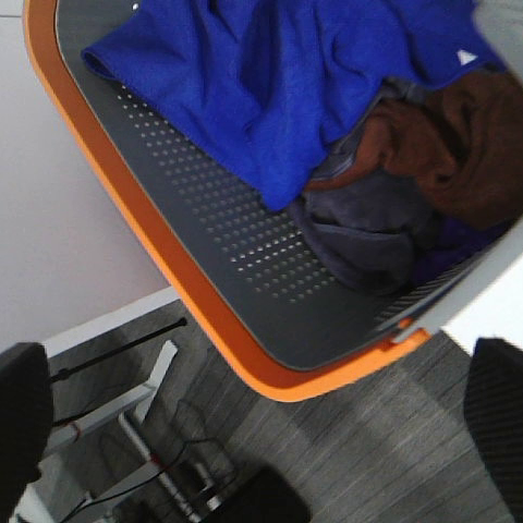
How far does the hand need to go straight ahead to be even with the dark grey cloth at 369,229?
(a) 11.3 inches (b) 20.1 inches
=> (a)
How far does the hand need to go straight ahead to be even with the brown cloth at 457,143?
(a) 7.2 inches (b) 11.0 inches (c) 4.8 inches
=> (b)
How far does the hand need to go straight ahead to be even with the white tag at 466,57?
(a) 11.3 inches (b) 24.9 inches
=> (a)
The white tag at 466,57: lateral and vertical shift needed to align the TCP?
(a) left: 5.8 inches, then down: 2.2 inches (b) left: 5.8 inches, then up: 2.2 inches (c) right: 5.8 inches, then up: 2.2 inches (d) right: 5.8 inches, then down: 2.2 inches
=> (c)
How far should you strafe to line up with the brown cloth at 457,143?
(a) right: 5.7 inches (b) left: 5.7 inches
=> (a)
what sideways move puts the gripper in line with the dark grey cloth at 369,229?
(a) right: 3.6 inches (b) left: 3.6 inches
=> (a)
